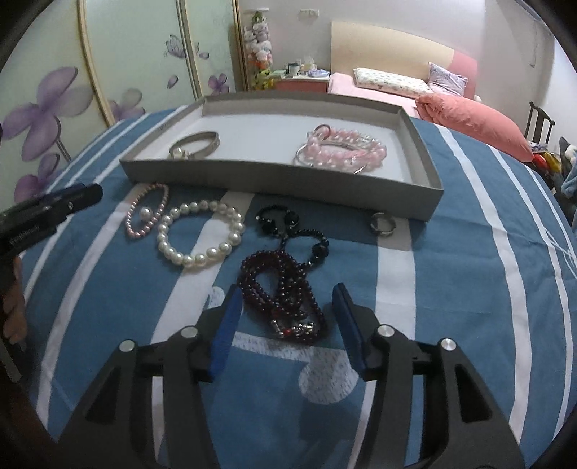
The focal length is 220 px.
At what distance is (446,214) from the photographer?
16.5cm

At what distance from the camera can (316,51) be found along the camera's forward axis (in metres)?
1.53

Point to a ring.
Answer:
(383, 224)

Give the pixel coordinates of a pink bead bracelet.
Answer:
(343,150)

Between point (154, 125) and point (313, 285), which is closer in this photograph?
point (313, 285)

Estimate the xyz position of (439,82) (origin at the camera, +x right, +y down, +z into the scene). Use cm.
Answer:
(135.8, -137.5, 127.1)

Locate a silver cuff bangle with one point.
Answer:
(195, 145)

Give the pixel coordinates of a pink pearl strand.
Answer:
(146, 211)

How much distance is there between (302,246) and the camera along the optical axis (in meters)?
0.15

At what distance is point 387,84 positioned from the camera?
1275mm

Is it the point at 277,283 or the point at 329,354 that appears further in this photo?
the point at 277,283

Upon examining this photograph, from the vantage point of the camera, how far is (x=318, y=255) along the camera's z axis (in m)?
0.14

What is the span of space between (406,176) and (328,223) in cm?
10.7

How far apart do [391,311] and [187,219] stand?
6.62 inches

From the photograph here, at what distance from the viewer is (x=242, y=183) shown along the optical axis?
0.18 meters

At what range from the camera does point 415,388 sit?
86 millimetres

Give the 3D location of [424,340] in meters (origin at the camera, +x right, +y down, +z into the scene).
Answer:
(0.083, 0.063, 0.104)

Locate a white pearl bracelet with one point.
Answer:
(200, 238)

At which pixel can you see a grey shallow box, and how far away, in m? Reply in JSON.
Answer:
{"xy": [281, 179], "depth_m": 0.164}

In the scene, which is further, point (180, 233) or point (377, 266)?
point (180, 233)

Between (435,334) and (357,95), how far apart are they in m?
1.56

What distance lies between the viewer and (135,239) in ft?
0.54

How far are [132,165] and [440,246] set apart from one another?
0.31 m
